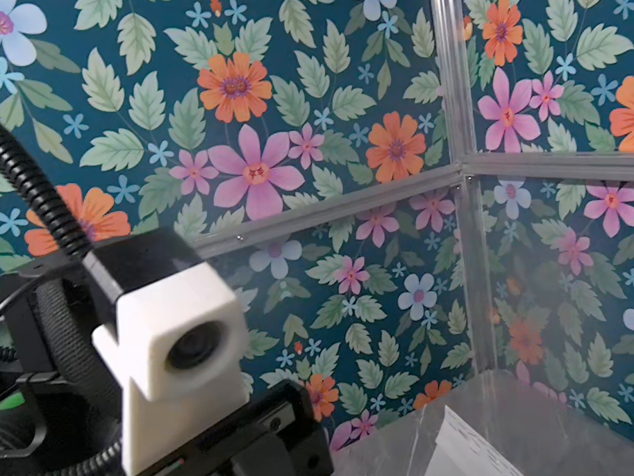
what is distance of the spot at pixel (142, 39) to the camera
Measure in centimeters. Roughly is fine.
66 centimeters
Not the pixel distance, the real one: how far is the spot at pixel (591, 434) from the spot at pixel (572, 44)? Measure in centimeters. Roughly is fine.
55 centimeters
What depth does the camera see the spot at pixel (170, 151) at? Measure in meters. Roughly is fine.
0.69 meters
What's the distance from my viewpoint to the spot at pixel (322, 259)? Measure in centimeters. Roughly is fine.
80 centimeters
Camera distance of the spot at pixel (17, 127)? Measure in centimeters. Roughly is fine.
62 centimeters
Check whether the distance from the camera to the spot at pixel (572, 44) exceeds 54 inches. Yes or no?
No
